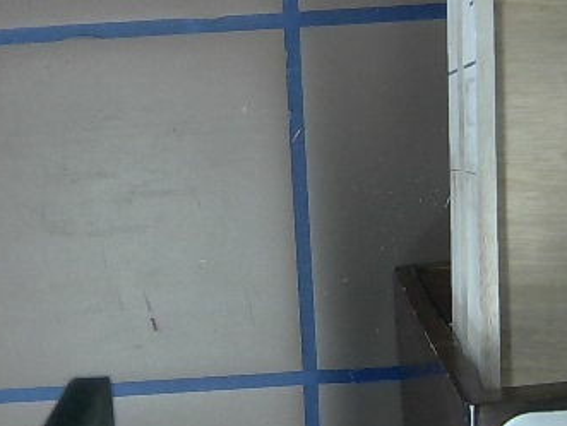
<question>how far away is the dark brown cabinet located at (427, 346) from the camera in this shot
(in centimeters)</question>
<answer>Around 40.1cm</answer>
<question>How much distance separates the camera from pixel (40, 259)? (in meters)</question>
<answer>Around 0.527m</answer>
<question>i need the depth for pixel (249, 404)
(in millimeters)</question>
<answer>Around 545mm</answer>
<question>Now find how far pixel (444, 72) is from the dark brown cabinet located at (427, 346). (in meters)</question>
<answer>Around 0.188m</answer>
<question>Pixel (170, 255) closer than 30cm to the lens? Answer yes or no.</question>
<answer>No</answer>
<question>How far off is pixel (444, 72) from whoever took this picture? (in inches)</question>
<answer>Around 19.8in</answer>
